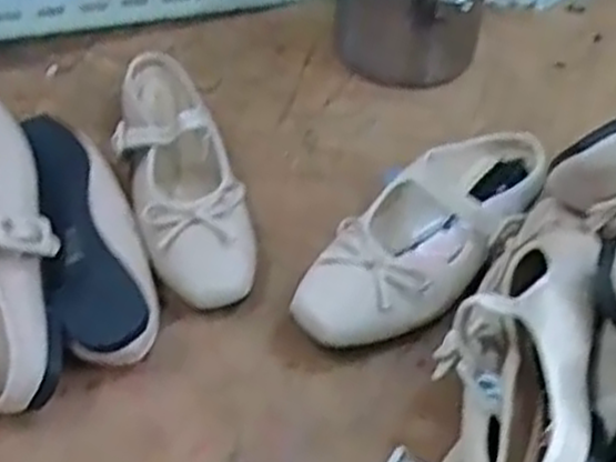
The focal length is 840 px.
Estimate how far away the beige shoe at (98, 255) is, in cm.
58.7
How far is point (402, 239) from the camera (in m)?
0.584
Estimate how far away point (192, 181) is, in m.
0.613
